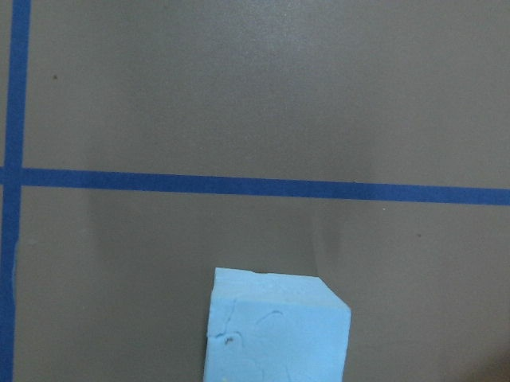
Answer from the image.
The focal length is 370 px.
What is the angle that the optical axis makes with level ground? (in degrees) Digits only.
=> 86
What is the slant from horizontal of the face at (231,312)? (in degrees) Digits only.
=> 6
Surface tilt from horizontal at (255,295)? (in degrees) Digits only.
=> 89
